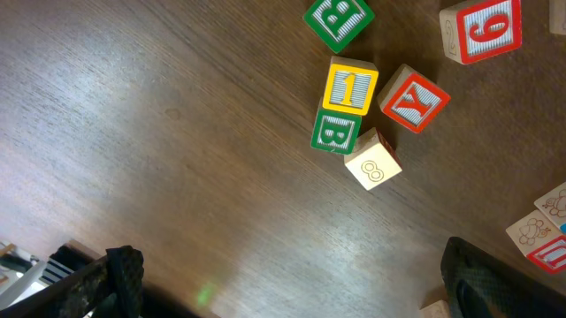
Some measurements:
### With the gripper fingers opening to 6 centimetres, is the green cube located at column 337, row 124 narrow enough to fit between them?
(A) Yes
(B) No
(A)

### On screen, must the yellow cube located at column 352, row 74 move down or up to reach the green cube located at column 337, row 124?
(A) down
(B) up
(A)

